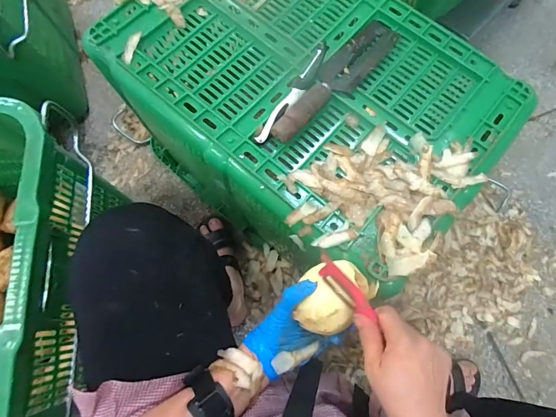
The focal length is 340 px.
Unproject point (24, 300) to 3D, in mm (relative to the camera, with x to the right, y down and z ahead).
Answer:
(-285, 104, 444)

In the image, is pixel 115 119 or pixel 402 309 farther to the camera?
pixel 115 119

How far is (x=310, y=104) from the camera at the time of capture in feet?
1.479

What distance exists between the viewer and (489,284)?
70.2cm

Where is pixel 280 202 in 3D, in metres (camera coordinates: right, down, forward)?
(0.005, -0.008, 0.448)

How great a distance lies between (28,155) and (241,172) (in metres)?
0.267

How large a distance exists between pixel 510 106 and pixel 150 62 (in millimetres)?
513

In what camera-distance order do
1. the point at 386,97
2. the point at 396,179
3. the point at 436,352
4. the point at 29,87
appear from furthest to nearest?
the point at 29,87 → the point at 386,97 → the point at 396,179 → the point at 436,352

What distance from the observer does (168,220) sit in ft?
1.248

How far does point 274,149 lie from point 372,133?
0.446 ft

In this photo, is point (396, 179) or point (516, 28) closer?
point (396, 179)

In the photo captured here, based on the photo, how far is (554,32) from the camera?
0.798m

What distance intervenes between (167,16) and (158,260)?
14.82 inches

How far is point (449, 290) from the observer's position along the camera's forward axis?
70.1cm

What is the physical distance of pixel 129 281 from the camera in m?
0.341

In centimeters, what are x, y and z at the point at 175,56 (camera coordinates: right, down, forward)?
(-14.5, -22.2, 51.8)

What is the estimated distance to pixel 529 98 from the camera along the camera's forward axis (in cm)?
43.3

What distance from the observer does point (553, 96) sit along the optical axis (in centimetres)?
79.3

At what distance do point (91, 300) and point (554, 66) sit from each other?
1.124 metres

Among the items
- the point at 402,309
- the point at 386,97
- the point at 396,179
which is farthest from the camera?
the point at 402,309

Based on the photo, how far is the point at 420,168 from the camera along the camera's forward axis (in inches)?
17.02

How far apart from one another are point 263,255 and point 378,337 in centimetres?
44.8

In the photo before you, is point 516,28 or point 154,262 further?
point 516,28
